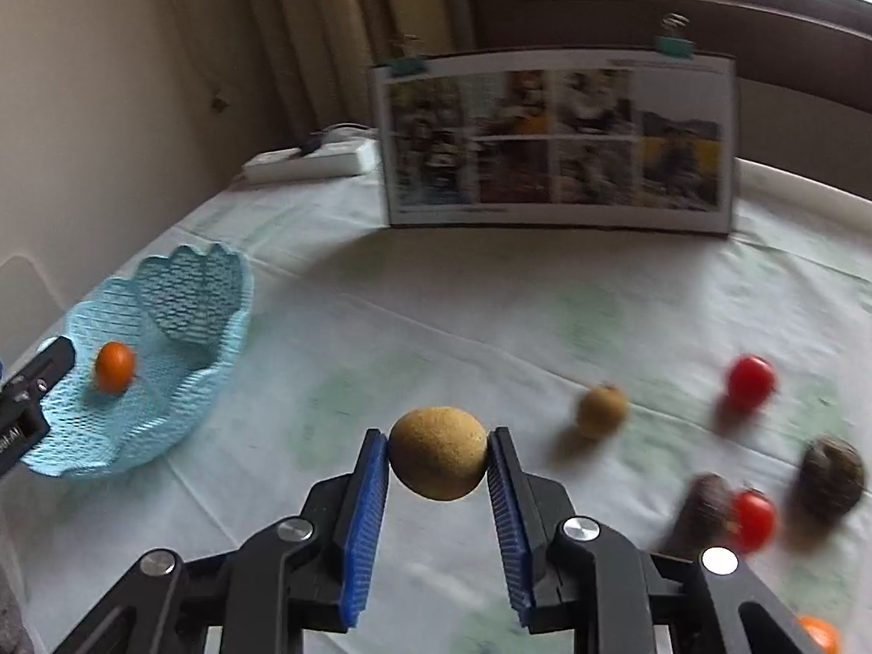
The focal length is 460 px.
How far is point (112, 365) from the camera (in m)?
0.275
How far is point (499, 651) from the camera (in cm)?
14.3
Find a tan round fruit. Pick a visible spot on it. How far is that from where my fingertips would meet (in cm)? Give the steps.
Where the fingertips would meet: pixel (441, 451), depth: about 12.9 cm
Tan round fruit: pixel (435, 447), depth: about 11.2 cm
Ahead = object depth - fingertip depth = 11.2 - 12.9 = -1.7 cm
Right of the fingertips: about -0.2 cm
Down from the fingertips: about -0.6 cm
Total distance = sqrt(ahead^2 + right^2 + down^2) = sqrt((-1.7)^2 + (-0.2)^2 + (-0.6)^2) = 1.8 cm
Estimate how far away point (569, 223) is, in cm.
34.8
